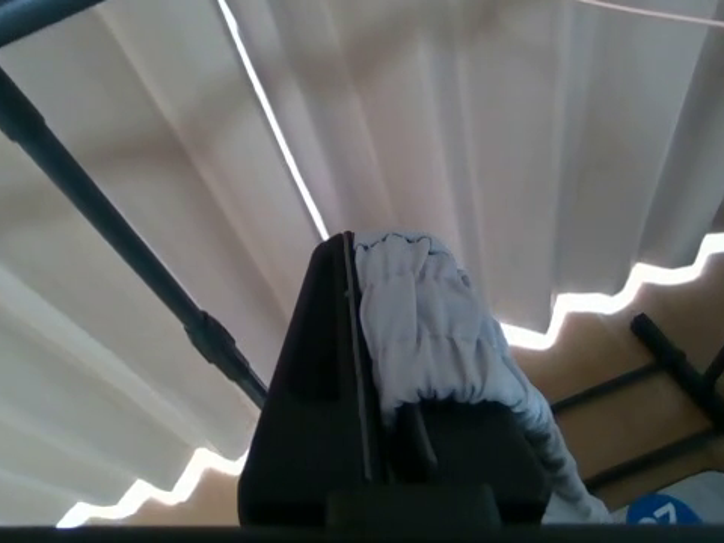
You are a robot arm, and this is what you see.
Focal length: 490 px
From the camera, how far is the spot at (355, 174) in cm? No need to be exact.
73 centimeters.
Which is further into the scene, the spot at (635, 489) or the spot at (79, 352)?
The spot at (635, 489).
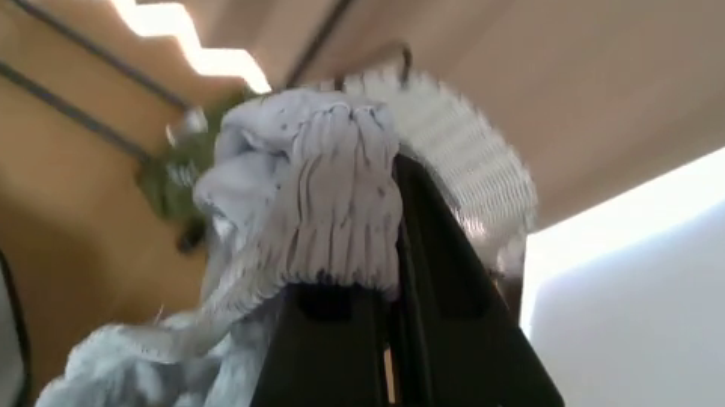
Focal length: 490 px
From the camera, how far is the spot at (109, 112) in cm? No need to be exact.
90 centimeters.
Which is further into the scene, the spot at (208, 15) or the spot at (104, 297)?
The spot at (208, 15).
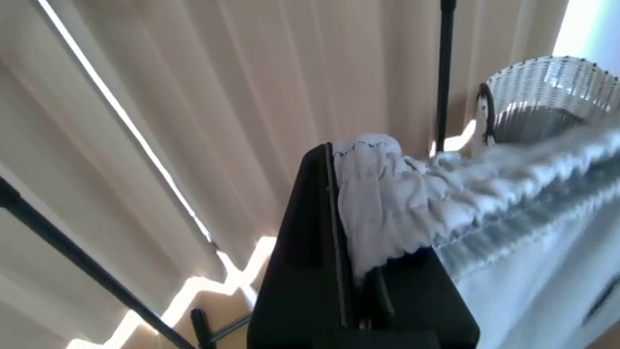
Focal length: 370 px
From the camera, how far is the spot at (432, 128) in cm? No need to be exact.
125 centimeters.
Which is further into the scene, the spot at (110, 253) or the spot at (57, 160)?
The spot at (110, 253).
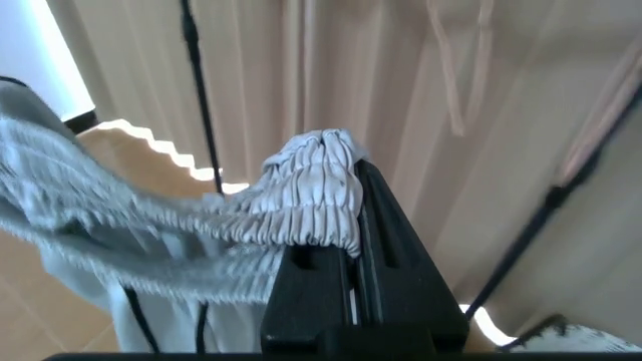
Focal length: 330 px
From the camera, how far is the spot at (427, 148) in cm? No need to be exact.
82 centimeters.
Which is further into the scene, the spot at (186, 100) or the spot at (492, 124)?
The spot at (186, 100).
